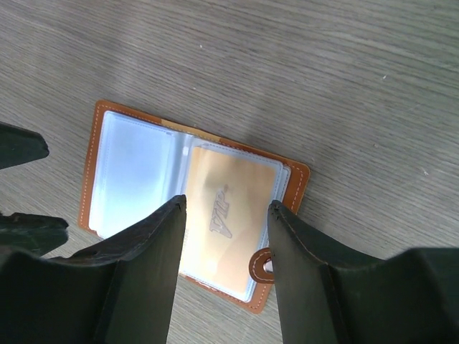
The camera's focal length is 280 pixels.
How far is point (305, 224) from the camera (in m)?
0.11
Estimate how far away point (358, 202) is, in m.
0.15
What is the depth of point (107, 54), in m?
0.20
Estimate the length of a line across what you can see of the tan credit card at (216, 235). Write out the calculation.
Physical span ≈ 8.8 cm
Opposite edges: (206, 283), (235, 156)
Apparent span = √((235 − 206)² + (283 − 156)²) = 130 px
